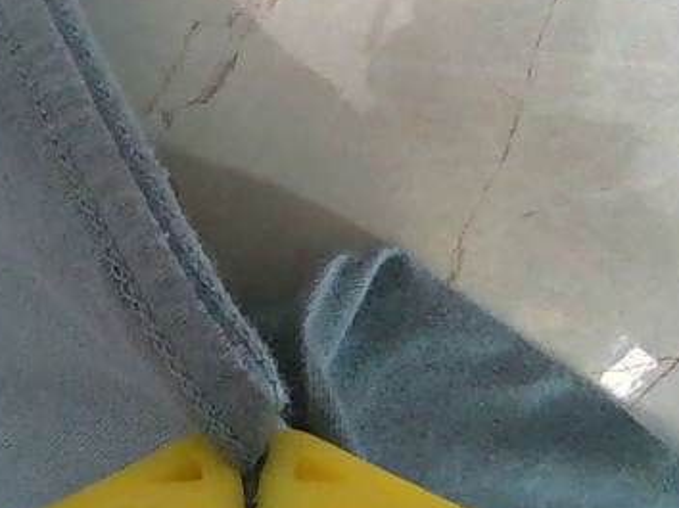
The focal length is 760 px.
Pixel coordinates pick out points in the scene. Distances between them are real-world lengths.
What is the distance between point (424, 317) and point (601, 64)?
52 mm

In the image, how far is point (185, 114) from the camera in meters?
0.139

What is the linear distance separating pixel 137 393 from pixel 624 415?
0.088m

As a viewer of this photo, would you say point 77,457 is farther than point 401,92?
Yes

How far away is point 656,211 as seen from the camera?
0.426 feet

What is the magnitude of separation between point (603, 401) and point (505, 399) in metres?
0.017

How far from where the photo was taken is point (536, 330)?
0.140m

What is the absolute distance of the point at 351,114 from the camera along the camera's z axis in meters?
0.133

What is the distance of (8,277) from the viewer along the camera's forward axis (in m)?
0.147

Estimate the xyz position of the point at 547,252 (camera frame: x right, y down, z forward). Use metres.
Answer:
(0.035, -0.001, 0.135)

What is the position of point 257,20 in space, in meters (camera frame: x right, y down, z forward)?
(-0.014, -0.042, 0.131)

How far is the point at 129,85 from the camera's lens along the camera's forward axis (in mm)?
139

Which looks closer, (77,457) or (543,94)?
(543,94)

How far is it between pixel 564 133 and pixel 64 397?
0.354 feet

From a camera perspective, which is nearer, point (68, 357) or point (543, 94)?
point (543, 94)

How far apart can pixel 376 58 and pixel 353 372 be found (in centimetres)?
5.6

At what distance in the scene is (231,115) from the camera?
13.7 centimetres

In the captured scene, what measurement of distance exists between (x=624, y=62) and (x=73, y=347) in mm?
112

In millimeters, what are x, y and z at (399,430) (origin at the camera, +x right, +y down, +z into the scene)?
(10, 32, 141)

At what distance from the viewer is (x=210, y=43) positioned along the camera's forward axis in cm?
13.4

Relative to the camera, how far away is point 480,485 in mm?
143
